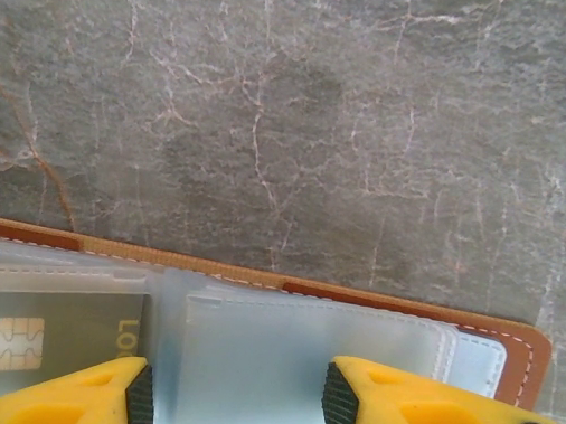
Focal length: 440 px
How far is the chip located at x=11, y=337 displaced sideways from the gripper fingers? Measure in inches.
It comes to 1.8 in to the left.
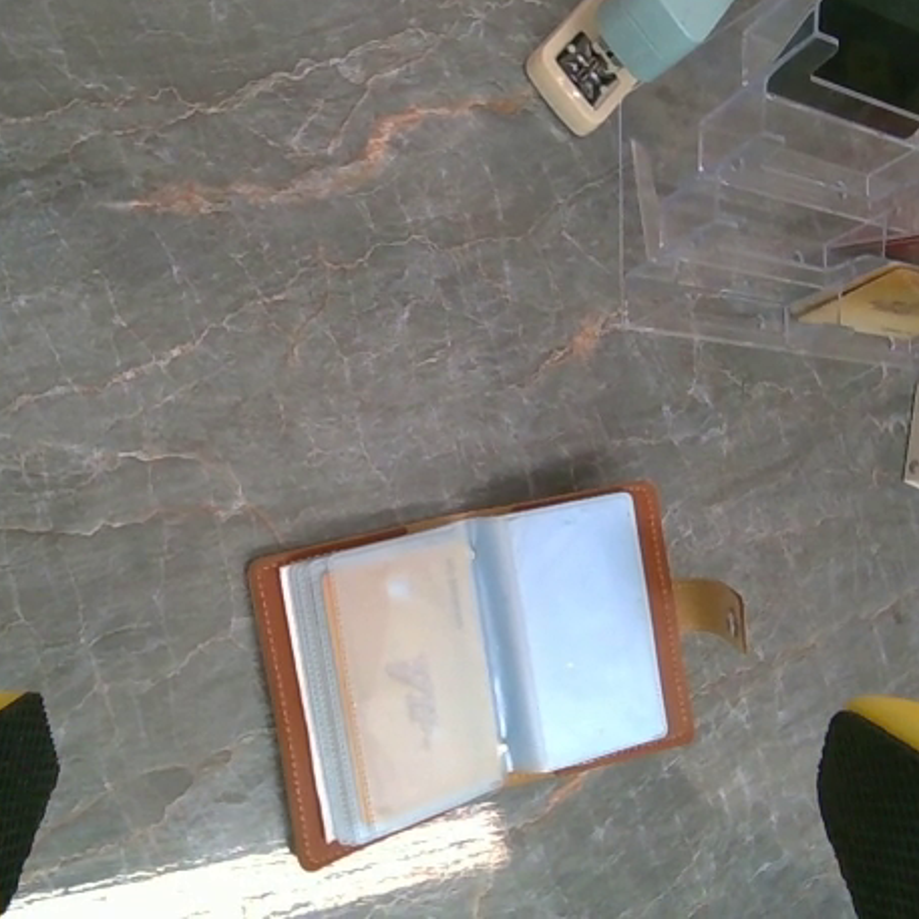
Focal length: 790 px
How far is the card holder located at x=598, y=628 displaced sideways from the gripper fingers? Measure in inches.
It comes to 2.4 in to the right.
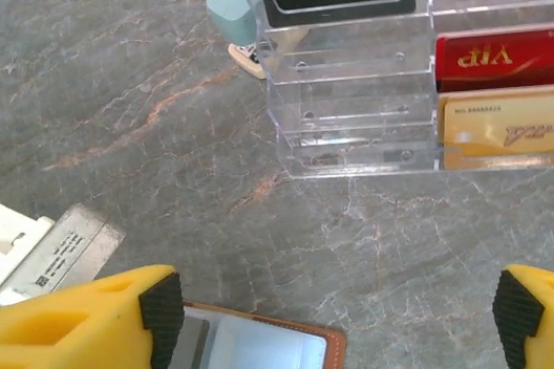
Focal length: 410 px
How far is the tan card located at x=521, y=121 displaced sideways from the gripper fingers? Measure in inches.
It comes to 4.1 in to the right.
